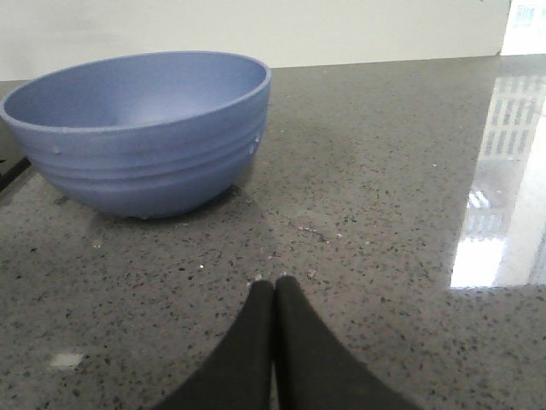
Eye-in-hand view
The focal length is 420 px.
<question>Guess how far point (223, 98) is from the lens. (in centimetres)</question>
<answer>approx. 30.0 centimeters</answer>
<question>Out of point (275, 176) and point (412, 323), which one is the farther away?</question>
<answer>point (275, 176)</answer>
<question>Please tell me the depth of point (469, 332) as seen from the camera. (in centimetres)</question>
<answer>approx. 17.2 centimeters</answer>
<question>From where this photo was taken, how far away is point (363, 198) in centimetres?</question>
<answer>approx. 26.2 centimeters</answer>
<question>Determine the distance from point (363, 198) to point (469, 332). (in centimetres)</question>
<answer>approx. 10.8 centimeters</answer>
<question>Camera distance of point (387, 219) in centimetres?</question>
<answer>approx. 24.2 centimeters</answer>
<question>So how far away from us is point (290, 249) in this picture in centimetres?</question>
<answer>approx. 22.1 centimeters</answer>
